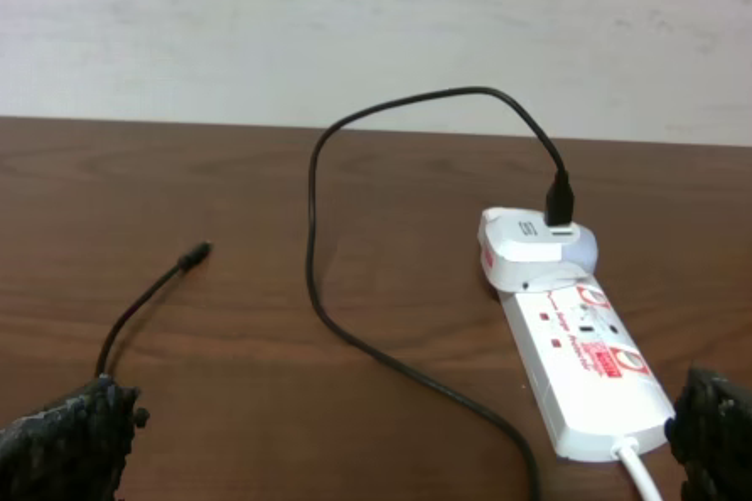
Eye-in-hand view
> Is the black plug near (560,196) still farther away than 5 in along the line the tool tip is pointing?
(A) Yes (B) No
A
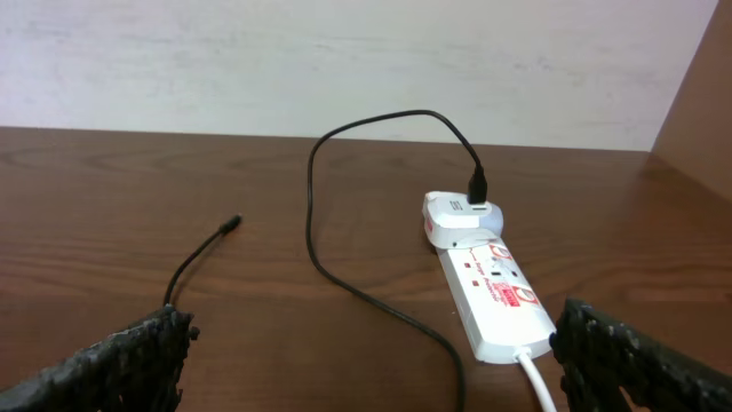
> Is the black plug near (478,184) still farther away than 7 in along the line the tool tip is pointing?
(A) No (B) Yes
B
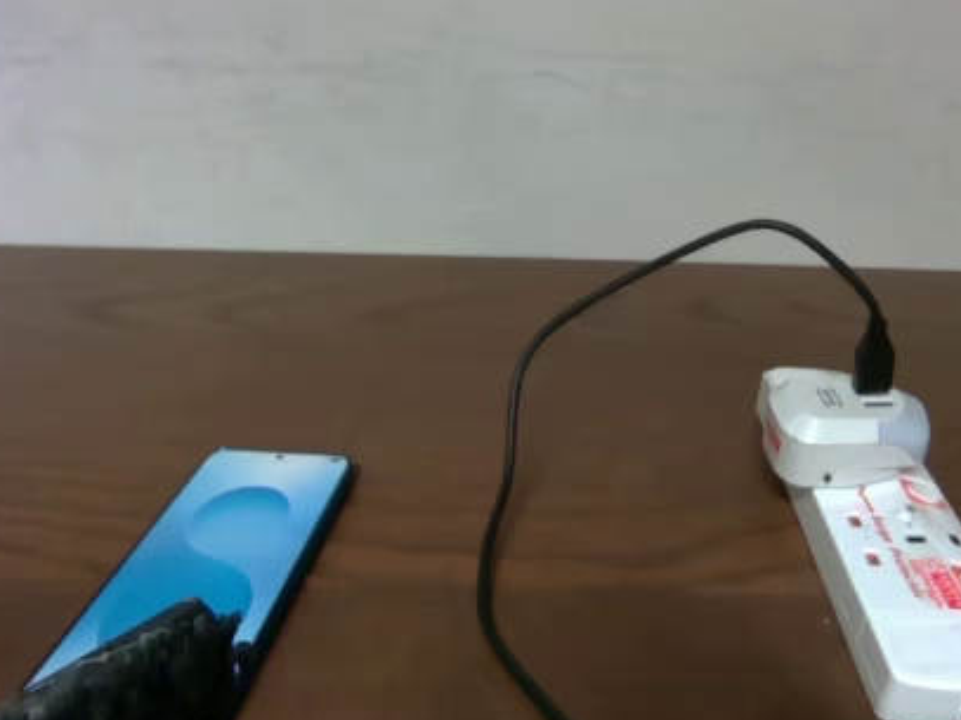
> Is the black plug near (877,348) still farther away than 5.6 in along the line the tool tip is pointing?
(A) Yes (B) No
A
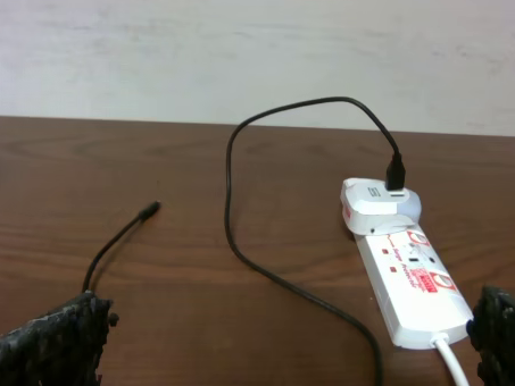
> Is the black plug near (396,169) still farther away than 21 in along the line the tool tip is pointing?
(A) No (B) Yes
A
